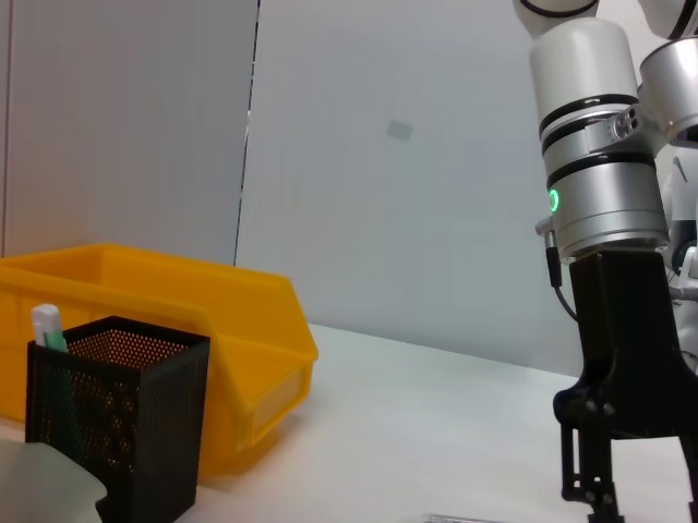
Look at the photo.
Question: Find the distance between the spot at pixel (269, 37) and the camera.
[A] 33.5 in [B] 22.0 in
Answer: [A]

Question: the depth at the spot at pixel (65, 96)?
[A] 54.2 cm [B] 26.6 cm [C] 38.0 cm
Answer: [A]

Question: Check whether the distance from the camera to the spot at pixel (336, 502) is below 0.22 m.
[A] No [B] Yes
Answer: [A]

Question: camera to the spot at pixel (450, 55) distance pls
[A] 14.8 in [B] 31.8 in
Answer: [B]

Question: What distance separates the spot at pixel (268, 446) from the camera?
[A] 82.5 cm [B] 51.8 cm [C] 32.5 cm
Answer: [B]

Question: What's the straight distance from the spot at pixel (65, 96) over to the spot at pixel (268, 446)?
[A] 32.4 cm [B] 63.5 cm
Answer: [A]

